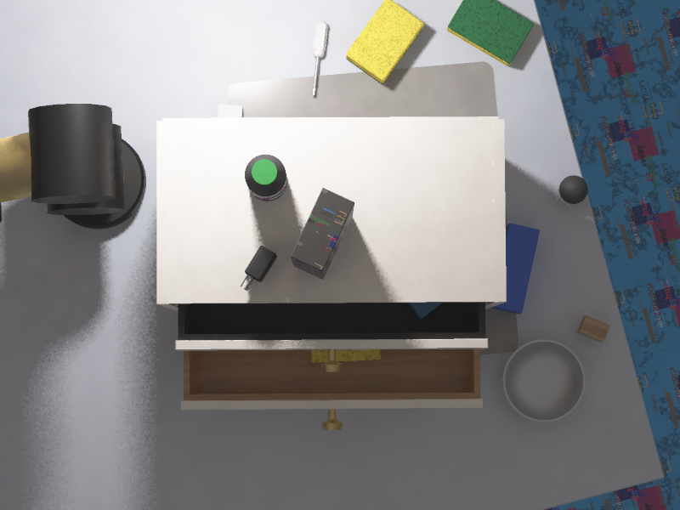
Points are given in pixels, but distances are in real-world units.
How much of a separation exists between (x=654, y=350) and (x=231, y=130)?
120.0cm

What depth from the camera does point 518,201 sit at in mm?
2503

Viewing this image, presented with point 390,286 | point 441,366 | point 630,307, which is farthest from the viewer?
point 630,307

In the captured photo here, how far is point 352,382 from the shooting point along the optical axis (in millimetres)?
2382

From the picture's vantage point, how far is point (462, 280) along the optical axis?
222.1 cm

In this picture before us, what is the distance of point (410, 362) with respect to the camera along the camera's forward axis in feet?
7.82

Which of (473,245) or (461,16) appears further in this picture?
(461,16)

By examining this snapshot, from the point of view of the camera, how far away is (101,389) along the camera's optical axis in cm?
248.3

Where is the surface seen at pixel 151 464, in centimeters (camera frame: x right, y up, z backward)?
(-26.0, -28.9, -247.7)

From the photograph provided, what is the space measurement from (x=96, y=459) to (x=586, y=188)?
77.4 centimetres

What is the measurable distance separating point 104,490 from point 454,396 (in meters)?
0.52

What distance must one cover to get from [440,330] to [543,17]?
1060 millimetres

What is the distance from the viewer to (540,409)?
97.52 inches

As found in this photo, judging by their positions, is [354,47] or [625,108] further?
[625,108]

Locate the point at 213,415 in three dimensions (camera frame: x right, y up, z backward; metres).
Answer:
(-0.175, -0.222, -2.482)

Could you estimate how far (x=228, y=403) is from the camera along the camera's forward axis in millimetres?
2312

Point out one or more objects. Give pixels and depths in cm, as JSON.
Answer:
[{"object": "screwdriver", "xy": [319, 47], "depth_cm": 249.7}, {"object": "ball", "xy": [573, 189], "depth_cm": 246.5}]

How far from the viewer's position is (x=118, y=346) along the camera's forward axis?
97.91 inches
